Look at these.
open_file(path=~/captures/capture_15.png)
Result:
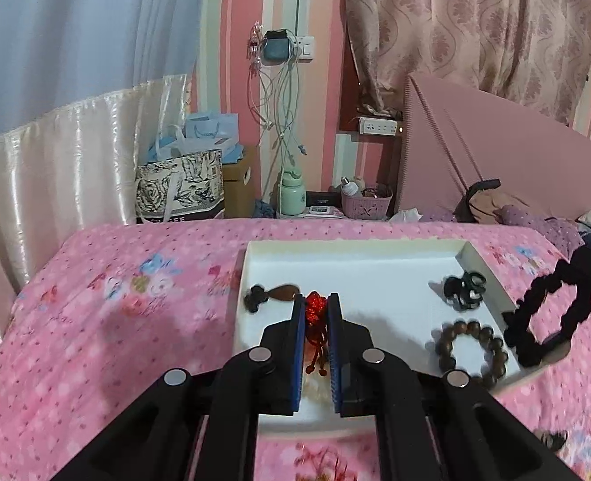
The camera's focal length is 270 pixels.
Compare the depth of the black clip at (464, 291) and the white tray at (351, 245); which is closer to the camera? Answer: black clip
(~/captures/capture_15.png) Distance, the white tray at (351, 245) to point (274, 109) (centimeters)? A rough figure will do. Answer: 76
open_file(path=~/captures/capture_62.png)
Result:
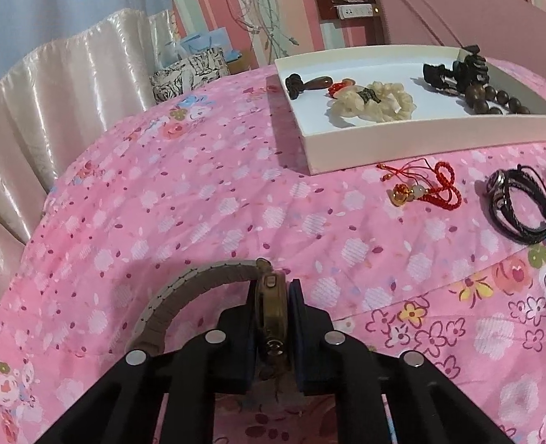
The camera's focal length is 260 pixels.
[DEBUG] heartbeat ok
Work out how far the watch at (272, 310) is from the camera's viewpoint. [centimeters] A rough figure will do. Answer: 8
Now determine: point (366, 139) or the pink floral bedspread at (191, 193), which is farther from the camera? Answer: pink floral bedspread at (191, 193)
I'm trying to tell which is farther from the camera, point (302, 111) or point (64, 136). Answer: point (64, 136)
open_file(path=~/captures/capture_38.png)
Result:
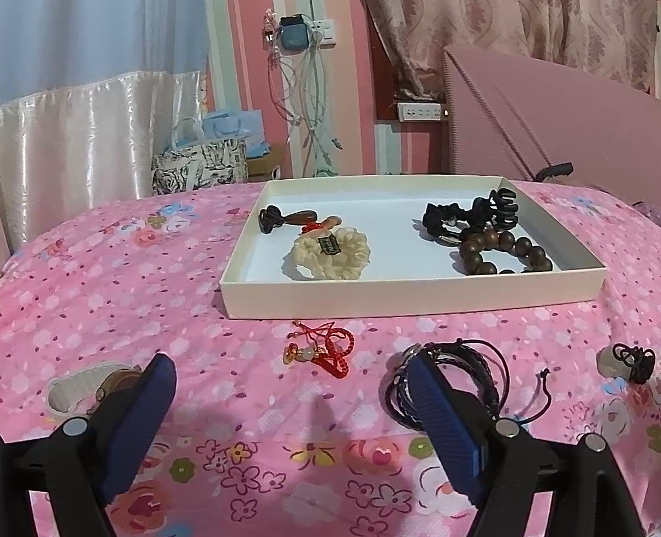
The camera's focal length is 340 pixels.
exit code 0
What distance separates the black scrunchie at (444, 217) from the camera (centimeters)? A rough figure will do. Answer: 36
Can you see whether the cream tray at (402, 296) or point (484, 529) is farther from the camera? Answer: cream tray at (402, 296)
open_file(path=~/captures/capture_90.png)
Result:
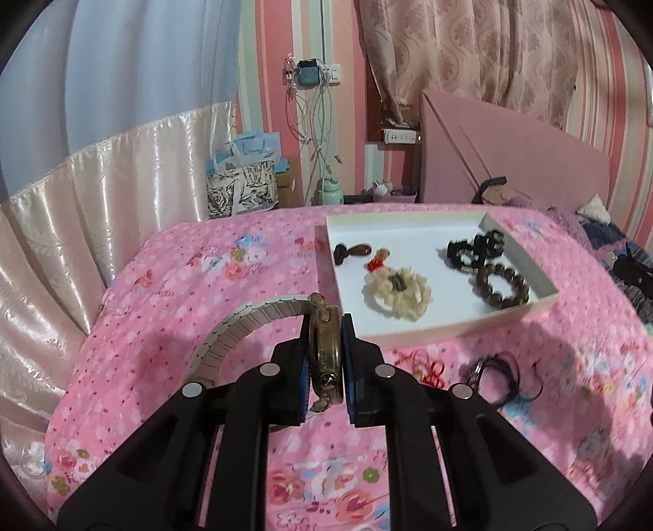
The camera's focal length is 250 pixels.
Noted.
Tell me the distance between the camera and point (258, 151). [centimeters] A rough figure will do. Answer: 92
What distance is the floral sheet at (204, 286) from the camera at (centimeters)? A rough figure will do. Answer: 32
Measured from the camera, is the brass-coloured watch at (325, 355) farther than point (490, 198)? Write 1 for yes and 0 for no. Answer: 0
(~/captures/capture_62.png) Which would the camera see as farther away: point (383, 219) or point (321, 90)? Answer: point (321, 90)
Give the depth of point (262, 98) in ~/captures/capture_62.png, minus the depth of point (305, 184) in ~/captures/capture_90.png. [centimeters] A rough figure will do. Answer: -82
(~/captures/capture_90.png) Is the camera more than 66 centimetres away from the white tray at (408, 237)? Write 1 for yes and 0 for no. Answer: 0
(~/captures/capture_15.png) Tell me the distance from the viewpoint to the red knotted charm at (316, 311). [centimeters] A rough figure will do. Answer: 12
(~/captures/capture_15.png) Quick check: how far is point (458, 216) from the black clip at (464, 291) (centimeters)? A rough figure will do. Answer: 83
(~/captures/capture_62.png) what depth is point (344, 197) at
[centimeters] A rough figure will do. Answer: 16
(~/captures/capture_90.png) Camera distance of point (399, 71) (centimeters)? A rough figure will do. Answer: 81
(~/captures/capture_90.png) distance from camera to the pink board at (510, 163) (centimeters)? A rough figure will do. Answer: 95
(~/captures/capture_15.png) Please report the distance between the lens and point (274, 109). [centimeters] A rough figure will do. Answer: 92
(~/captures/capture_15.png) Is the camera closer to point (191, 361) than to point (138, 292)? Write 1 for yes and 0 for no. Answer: 1
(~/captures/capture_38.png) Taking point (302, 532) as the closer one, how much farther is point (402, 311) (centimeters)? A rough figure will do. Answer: 13
